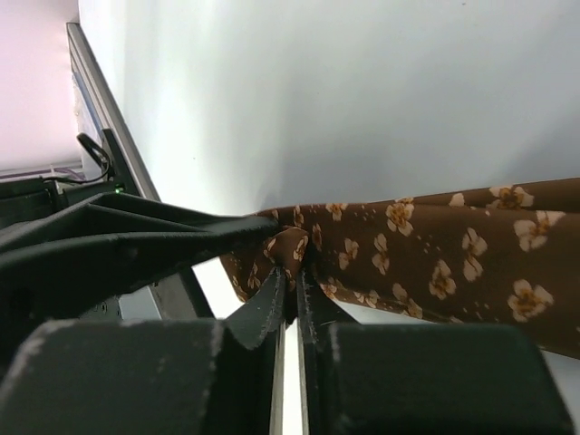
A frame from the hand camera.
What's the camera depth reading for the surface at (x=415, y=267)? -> 10.6 cm
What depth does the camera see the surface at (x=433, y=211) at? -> 9.8 cm
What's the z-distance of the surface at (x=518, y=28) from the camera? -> 7.8 cm
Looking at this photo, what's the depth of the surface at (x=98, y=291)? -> 9.8 cm
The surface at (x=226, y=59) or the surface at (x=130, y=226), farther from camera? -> The surface at (x=226, y=59)
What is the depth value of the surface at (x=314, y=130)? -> 14.2 cm
